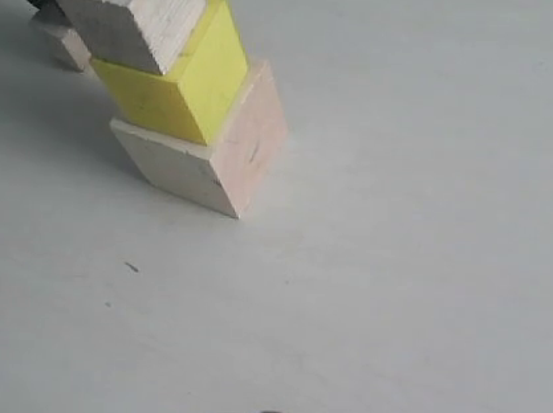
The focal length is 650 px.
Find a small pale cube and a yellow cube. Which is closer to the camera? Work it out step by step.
Small pale cube: pixel (66, 48), depth ≈ 53.2 cm
Yellow cube: pixel (184, 102), depth ≈ 36.2 cm
Compare the depths: 36.2 < 53.2
Answer: yellow cube
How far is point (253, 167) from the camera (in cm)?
45.6
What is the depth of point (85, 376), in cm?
45.0
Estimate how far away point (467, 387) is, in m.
0.387
